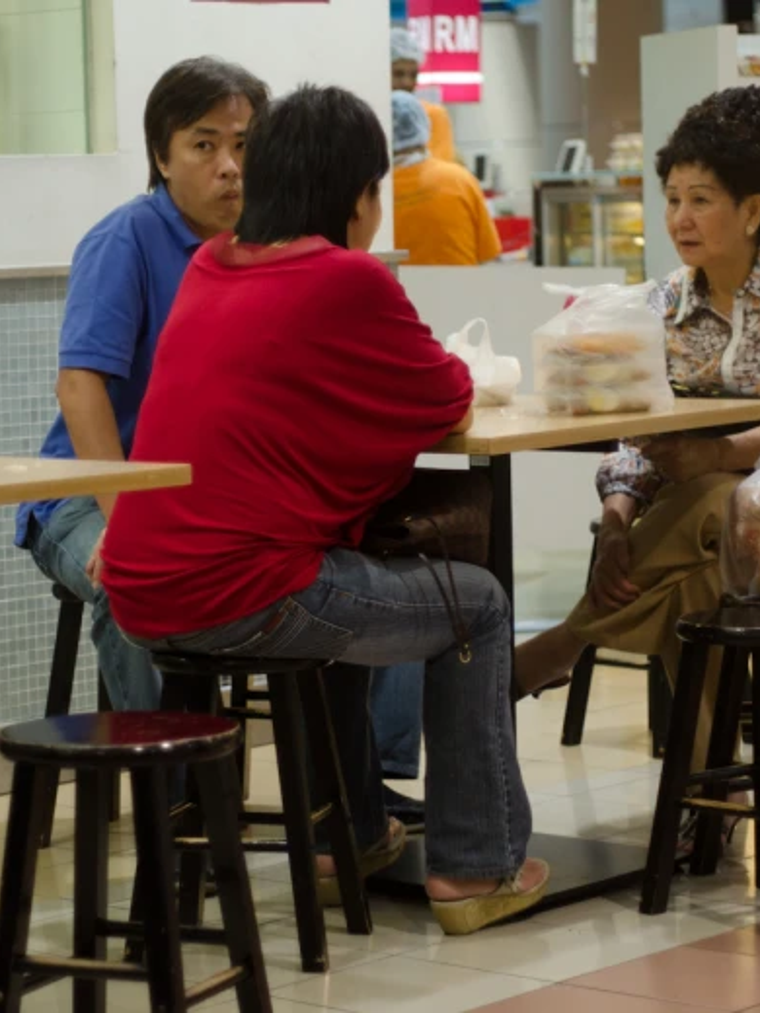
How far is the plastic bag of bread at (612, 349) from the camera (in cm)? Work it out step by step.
Opposite edges: (532, 349), (666, 349)
Actual size ≈ 23.8 cm
Size in pixels = 666 - 532 = 134 px
Focal length ≈ 2270 px
Distance = focal length * actual size / size in pixels = 2270 * 23.8 / 134 = 403.2 cm
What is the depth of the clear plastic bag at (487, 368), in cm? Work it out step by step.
Opposite edges: (465, 322), (508, 404)
Actual size ≈ 17.4 cm
Size in pixels = sqrt((508 - 465)^2 + (404 - 322)^2) = 93 px
Distance = focal length * actual size / size in pixels = 2270 * 17.4 / 93 = 424.7 cm
